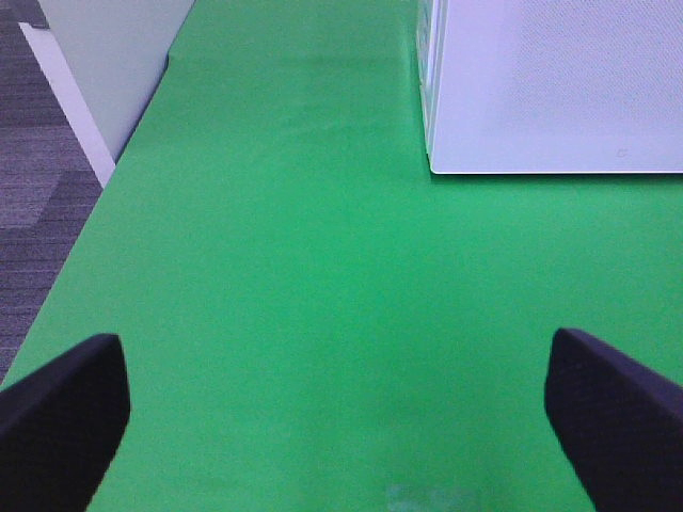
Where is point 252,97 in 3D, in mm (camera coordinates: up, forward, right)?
(169, 658, -108)

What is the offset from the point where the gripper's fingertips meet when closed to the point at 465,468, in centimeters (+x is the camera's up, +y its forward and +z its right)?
(-12.3, 22.7, 8.3)

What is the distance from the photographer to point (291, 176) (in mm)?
554

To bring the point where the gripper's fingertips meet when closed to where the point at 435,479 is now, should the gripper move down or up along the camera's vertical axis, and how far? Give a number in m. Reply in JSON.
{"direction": "down", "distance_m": 0.128}

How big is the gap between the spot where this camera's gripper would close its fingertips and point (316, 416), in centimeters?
27.5

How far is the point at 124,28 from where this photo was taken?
62.5 cm

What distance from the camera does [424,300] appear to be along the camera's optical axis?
1.441 ft

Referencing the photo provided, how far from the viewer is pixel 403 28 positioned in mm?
750

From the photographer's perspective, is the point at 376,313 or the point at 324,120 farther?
the point at 324,120

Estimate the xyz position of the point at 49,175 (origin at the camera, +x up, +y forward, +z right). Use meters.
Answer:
(0.201, 1.867, -1.017)

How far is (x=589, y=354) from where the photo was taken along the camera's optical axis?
104 millimetres

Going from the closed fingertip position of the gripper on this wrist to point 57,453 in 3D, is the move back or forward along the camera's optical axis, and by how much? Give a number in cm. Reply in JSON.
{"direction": "back", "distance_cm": 2.8}

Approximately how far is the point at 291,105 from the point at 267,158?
0.101 m

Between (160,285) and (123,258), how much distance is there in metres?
0.054

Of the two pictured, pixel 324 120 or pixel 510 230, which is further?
pixel 324 120

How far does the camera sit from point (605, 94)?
1.473 ft

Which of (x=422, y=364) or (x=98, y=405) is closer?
(x=98, y=405)

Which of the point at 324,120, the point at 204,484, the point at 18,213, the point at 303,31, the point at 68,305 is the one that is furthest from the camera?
the point at 18,213

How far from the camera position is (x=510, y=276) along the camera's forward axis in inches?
17.70

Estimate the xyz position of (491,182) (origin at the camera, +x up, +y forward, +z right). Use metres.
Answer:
(0.050, 0.528, 0.152)

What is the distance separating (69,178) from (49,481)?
1984 millimetres

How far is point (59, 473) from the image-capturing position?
9.4 centimetres

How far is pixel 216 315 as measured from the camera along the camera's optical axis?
0.442 meters

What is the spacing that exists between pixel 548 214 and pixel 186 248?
340 mm

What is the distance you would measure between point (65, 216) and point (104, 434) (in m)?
1.820

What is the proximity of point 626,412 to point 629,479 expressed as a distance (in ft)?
0.039

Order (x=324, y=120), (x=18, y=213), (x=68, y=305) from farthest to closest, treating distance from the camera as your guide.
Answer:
(x=18, y=213) → (x=324, y=120) → (x=68, y=305)
